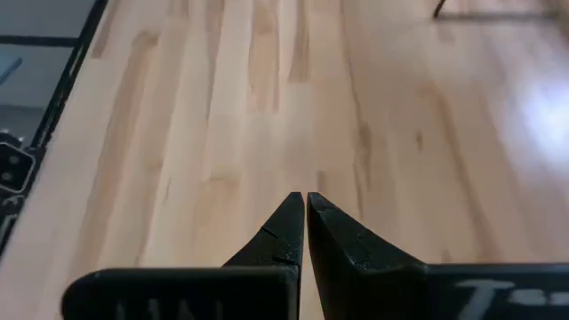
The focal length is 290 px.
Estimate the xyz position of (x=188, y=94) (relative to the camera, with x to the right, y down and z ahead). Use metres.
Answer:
(-0.121, -0.084, 0.370)

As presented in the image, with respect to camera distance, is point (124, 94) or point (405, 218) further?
point (124, 94)

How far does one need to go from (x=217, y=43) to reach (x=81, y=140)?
21.7cm

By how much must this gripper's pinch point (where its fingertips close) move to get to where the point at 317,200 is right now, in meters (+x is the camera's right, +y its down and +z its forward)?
(0.002, -0.005, -0.010)

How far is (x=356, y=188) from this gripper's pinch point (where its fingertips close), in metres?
0.218

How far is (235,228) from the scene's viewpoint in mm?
294

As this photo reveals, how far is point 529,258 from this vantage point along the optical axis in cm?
28.4

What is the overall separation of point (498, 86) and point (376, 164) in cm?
21.8

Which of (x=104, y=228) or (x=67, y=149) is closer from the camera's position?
(x=104, y=228)

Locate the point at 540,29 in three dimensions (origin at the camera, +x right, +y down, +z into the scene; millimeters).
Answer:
(392, -197, 434)

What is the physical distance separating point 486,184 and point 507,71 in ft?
0.616

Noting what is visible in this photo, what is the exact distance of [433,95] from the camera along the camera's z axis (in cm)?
37.6

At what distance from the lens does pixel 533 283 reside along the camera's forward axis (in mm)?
36

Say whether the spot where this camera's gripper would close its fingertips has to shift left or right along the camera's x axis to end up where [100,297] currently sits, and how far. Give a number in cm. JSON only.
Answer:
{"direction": "left", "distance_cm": 3.3}

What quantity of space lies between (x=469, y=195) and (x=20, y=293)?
45.4 cm

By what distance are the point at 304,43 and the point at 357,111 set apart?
134 millimetres

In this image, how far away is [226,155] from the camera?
332mm

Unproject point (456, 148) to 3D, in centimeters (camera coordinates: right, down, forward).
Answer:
(20.6, -1.4, 34.0)

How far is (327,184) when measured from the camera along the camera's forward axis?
1.042 ft

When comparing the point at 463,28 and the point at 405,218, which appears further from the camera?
the point at 463,28

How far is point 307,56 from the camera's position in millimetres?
403

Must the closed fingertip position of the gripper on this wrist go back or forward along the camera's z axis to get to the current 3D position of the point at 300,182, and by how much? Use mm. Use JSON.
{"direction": "forward", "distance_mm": 210}

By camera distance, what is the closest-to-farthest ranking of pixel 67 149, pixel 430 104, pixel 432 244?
pixel 432 244 < pixel 67 149 < pixel 430 104

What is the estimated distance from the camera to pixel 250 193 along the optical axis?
312mm

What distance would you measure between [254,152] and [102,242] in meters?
0.179

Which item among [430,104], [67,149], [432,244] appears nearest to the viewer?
[432,244]

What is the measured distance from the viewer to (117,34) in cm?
41.7
